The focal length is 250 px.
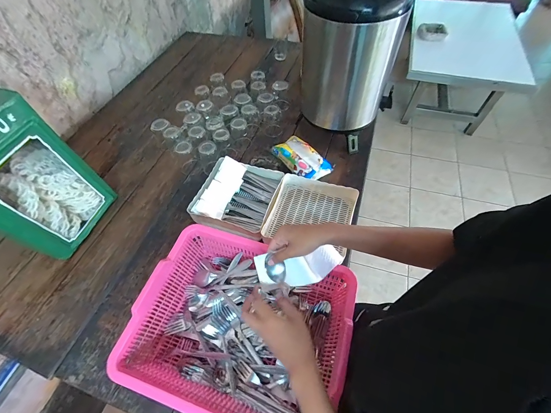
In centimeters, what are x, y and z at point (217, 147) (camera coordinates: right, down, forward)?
(-17.8, -18.3, 78.3)

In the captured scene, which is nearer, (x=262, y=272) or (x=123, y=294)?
(x=262, y=272)

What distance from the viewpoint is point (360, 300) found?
1305mm

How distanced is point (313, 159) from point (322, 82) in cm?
21.0

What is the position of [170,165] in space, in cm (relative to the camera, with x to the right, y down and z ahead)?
(-34.8, -13.4, 83.9)

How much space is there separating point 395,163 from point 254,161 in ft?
3.978

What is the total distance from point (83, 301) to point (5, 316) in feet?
0.572

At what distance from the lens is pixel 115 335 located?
56.7 centimetres

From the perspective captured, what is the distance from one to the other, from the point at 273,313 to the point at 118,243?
51.6cm

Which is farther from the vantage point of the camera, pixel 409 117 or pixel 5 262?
pixel 409 117

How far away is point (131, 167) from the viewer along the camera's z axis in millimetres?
863

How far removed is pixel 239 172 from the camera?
75.1 cm

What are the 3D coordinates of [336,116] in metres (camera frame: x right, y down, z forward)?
(0.180, -0.265, 0.750)

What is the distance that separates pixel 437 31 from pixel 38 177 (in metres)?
2.242

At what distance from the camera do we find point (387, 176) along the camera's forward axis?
5.392ft

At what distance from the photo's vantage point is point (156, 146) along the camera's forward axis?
89.3 centimetres

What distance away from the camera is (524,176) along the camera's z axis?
5.201 ft

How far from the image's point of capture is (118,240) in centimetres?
69.2

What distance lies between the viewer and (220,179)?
28.72 inches

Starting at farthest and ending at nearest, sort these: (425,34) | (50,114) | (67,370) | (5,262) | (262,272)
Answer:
(425,34) → (50,114) → (5,262) → (67,370) → (262,272)

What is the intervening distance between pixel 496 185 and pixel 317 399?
183.9 cm

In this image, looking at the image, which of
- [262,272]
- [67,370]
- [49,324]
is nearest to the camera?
[262,272]

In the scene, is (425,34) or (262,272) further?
(425,34)
